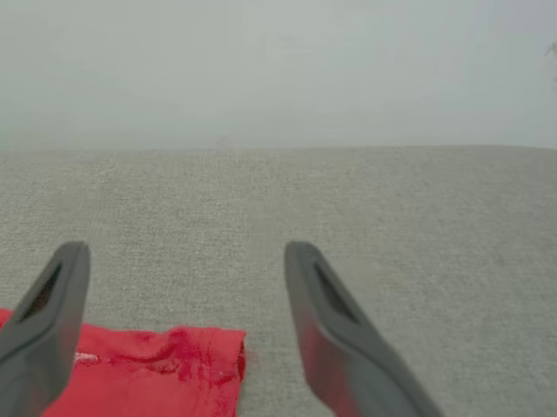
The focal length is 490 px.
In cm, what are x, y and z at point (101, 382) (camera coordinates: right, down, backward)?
(-7.7, 7.7, -20.3)

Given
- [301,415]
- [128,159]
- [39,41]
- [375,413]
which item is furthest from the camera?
[39,41]

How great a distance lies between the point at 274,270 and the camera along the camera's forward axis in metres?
0.272

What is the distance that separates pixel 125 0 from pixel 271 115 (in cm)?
19.9

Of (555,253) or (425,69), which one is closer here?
(555,253)

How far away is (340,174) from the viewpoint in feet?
1.205

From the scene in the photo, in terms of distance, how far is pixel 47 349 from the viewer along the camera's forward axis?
0.073m

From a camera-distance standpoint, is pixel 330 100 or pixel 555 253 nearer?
pixel 555 253

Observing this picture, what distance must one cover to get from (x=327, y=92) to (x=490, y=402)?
1.301 feet

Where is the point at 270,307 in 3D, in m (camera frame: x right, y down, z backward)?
(-0.004, 0.050, -0.250)

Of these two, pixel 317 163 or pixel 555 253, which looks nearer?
pixel 555 253

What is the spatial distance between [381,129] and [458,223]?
285 mm

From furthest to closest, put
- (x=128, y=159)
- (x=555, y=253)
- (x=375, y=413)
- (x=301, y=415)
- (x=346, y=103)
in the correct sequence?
(x=346, y=103)
(x=128, y=159)
(x=555, y=253)
(x=301, y=415)
(x=375, y=413)

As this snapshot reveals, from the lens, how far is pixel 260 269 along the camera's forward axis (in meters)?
0.271

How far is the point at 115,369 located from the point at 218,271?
8.1 cm

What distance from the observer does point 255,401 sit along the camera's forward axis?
0.207 metres

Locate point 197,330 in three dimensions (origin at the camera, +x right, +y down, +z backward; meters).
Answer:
(-0.037, 0.057, -0.223)

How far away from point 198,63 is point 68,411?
0.414 m

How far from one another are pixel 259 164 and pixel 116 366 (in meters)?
0.208

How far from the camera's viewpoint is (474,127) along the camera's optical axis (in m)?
0.597

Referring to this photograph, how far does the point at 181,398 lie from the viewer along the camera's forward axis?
0.201 m

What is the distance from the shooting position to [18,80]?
0.514 meters

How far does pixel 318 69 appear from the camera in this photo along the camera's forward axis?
1.776ft
